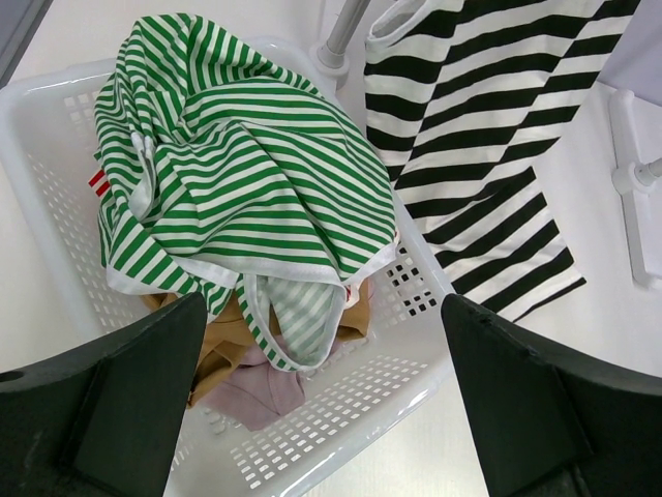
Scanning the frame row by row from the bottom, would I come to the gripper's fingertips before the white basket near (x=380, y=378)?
No.
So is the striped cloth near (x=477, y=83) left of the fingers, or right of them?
Right.
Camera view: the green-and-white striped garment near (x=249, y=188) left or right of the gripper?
Left.
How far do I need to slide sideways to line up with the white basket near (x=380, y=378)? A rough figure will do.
4 cm to the right.
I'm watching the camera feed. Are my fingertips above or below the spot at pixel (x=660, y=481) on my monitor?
Above.
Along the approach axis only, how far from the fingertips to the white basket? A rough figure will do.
6 cm.
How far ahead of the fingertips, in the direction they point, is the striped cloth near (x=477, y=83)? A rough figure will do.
31 cm.
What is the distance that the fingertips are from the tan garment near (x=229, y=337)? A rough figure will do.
18 cm.
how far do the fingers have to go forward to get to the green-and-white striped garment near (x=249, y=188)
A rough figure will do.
11 cm.
